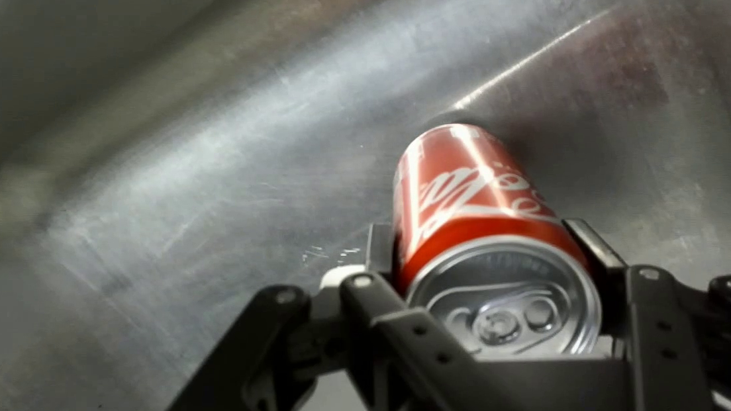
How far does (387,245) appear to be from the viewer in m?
0.154

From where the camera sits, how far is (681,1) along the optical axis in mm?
163

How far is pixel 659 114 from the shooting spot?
187 millimetres

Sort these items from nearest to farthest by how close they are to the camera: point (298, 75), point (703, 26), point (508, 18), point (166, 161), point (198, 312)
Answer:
1. point (703, 26)
2. point (508, 18)
3. point (298, 75)
4. point (166, 161)
5. point (198, 312)

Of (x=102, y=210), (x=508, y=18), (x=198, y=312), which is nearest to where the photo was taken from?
(x=508, y=18)

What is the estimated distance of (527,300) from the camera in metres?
0.133

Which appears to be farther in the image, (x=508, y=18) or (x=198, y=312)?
(x=198, y=312)

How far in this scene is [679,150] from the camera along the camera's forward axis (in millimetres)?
191

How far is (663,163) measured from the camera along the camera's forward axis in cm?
19.6

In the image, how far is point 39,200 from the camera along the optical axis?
284 millimetres

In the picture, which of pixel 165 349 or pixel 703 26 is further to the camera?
pixel 165 349

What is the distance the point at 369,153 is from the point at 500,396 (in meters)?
0.169

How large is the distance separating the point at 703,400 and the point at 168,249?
0.280m

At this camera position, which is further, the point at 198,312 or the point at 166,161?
the point at 198,312

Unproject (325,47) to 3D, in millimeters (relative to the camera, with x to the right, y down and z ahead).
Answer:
(-18, -70, 214)

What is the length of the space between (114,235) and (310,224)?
126 mm

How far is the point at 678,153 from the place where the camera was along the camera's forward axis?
0.629ft

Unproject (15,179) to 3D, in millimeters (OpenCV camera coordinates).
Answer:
(-190, -15, 272)

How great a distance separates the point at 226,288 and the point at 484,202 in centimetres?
20.4

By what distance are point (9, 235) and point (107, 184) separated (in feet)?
0.195

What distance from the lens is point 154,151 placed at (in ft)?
0.867

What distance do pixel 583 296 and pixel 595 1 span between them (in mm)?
116

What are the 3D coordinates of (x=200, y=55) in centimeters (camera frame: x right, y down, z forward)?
(-7.6, -7.0, 22.7)
